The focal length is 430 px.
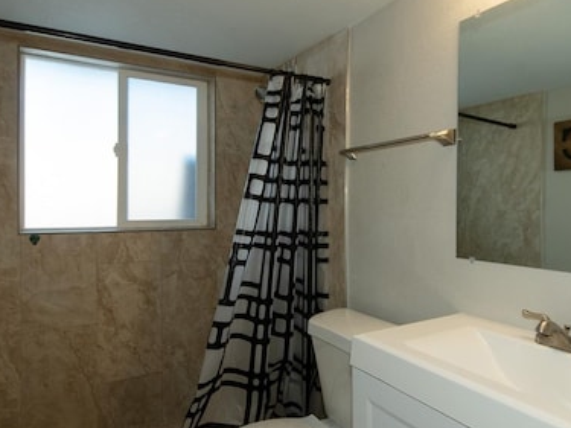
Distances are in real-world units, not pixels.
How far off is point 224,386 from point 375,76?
1.52 meters

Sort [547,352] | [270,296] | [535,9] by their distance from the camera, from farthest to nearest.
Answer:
1. [270,296]
2. [535,9]
3. [547,352]

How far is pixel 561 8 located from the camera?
116cm

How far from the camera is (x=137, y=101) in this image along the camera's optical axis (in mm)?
2600

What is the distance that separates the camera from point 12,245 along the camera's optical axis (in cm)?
229

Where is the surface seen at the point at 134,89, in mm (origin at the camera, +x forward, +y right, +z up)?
(2592, -819, 694)

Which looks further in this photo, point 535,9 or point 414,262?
point 414,262

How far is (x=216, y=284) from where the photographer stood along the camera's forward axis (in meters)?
2.71

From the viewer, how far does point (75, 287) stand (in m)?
2.39

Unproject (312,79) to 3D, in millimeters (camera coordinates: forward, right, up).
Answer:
(2055, 142, 627)

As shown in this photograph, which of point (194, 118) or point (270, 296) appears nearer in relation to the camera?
point (270, 296)

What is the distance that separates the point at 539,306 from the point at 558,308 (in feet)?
0.18

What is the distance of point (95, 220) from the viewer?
2502 millimetres

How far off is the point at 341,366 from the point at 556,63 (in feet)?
4.10

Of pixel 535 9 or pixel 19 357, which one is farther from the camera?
pixel 19 357

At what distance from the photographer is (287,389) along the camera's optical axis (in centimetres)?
208

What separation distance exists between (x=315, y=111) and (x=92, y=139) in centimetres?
124

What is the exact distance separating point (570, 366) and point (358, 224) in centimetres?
111

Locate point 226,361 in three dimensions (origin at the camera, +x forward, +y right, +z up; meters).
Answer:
(1.97, -0.25, -0.66)

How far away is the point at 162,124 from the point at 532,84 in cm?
204

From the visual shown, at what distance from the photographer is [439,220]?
59.7 inches

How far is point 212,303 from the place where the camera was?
106 inches

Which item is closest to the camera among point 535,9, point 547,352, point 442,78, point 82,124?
point 547,352
